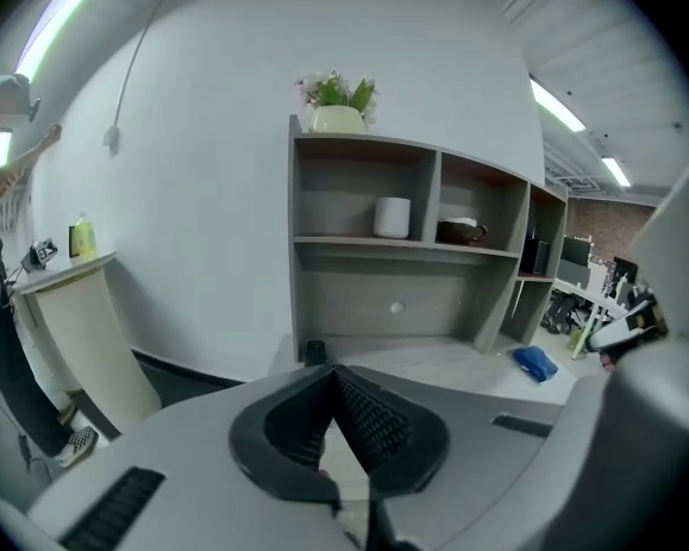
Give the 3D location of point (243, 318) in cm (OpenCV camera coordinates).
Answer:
(-37.4, 16.1, 59.9)

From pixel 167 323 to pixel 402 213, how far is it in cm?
106.5

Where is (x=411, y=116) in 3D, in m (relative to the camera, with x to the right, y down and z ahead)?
(0.199, -0.456, 0.403)

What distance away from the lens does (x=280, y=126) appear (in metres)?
0.408

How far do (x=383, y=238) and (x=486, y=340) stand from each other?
0.497 metres

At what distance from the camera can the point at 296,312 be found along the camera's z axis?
0.422 metres

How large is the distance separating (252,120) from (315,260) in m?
0.474

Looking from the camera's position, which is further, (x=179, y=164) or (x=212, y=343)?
(x=212, y=343)

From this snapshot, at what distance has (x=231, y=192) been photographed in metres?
0.464

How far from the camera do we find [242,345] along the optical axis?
0.642m

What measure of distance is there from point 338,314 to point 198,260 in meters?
0.538

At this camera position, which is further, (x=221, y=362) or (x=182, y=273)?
(x=221, y=362)

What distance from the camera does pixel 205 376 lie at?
0.721 metres

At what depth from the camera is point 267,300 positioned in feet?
1.887

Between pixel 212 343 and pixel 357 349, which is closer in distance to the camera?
pixel 357 349

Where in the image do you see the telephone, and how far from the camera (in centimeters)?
(315, 352), 42.8 centimeters

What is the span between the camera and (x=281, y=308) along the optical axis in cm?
58.4

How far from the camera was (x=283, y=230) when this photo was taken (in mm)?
501
